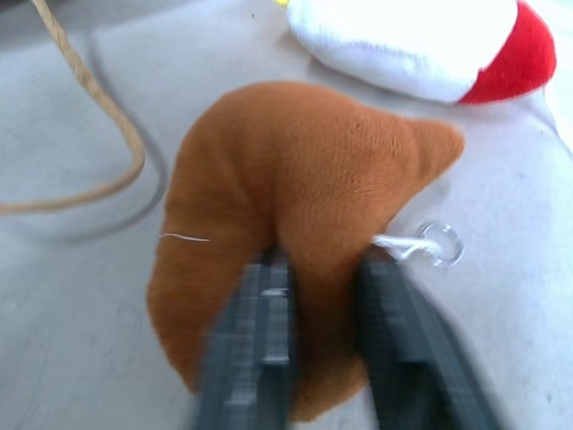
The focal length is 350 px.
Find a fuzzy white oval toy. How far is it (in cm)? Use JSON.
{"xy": [446, 51], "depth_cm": 14.3}
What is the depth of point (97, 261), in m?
0.115
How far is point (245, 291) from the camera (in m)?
0.069
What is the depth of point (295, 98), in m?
0.098
